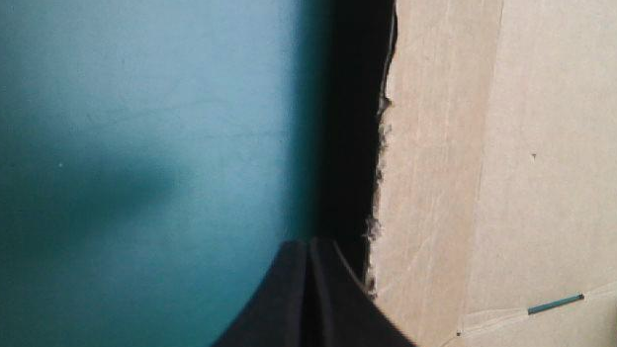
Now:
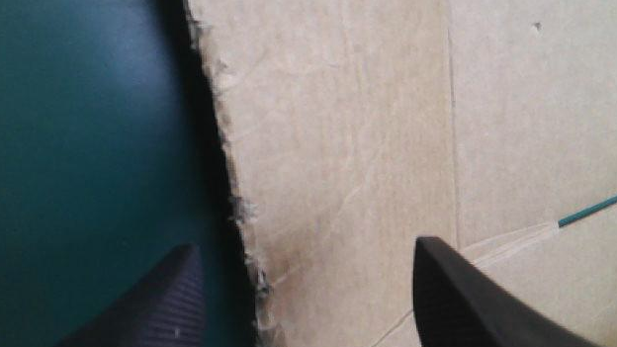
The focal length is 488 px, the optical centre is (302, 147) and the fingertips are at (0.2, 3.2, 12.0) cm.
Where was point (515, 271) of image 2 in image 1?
[497, 343]
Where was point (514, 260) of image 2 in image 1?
[497, 334]
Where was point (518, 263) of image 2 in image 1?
[499, 337]
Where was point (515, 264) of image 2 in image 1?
[497, 337]
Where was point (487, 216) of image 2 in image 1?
[485, 292]
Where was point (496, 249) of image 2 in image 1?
[487, 321]
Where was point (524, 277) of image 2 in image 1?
out of view
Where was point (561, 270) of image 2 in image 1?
out of view
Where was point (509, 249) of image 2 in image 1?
[495, 324]
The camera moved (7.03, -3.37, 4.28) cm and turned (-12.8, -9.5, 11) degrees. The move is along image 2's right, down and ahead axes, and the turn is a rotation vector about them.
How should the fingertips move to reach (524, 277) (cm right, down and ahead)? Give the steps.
In image 1: out of view, so can't triangulate
Depth: about 21.4 cm
Right of the camera: about 9.6 cm
Down from the camera: about 5.6 cm
From the fingertips = (right, down, depth) - fingertips = (9.6, 5.6, 21.4) - (0.2, 3.2, 12.0) = (9.4, 2.4, 9.4) cm
Would closing now pinch that exact spot? no
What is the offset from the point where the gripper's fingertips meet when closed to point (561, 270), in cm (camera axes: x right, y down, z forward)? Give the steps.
In image 1: out of view, so can't triangulate
Depth: about 22.6 cm
Right of the camera: about 11.8 cm
Down from the camera: about 5.6 cm
From the fingertips = (right, down, depth) - fingertips = (11.8, 5.6, 22.6) - (0.2, 3.2, 12.0) = (11.6, 2.4, 10.6) cm
Would closing now pinch that exact spot? no
